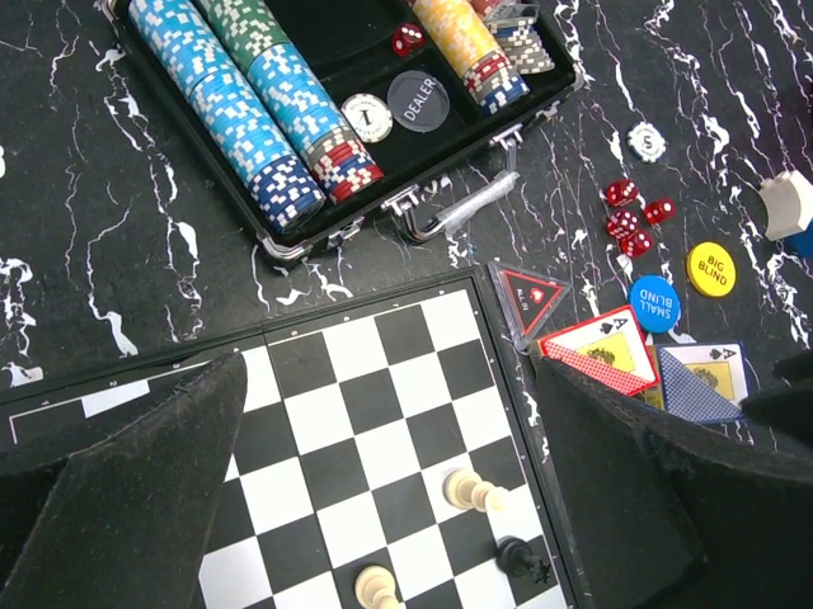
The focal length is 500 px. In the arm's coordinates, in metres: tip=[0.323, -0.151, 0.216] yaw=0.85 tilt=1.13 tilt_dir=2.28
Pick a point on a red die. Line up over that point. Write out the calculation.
Red die: at (623, 190)
Going straight down, the gripper lands at: (314, 398)
Error right in the picture ≈ 0.249 m
Error up in the picture ≈ 0.177 m
Picture right, in the arm's axes = (cos(yaw), sin(yaw)) = (cos(0.85), sin(0.85)) = (0.660, 0.751)
Picture up, in the arm's axes = (-sin(yaw), cos(yaw)) = (-0.751, 0.660)
Move = error right × picture right + error up × picture up = 0.249 × (0.660, 0.751) + 0.177 × (-0.751, 0.660) = (0.031, 0.304) m
Goal = tip + move = (0.323, -0.151) + (0.031, 0.304) = (0.354, 0.153) m
Distance to move = √(0.031² + 0.304²) = 0.306 m
Lined up before the move (within 0.02 m)? 0.306 ≥ 0.02, so no
